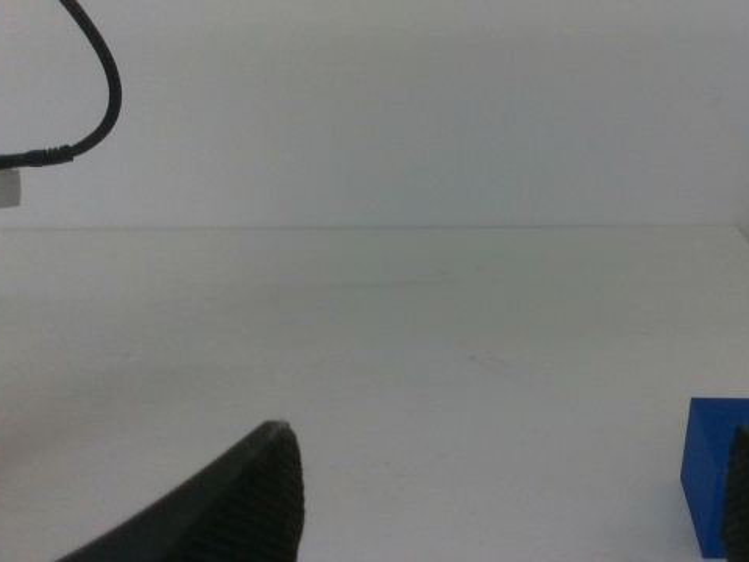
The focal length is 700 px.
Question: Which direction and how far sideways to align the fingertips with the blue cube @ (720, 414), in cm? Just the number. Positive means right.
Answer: +10.0

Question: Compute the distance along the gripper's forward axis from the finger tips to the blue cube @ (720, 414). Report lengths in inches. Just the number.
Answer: 6.9

